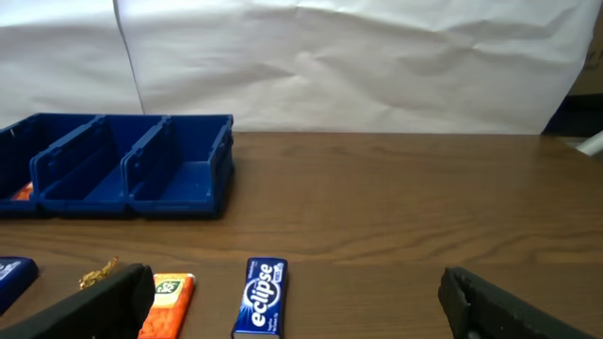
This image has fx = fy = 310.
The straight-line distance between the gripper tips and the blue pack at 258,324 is 16.5 cm.
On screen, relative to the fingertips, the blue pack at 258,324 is lower.
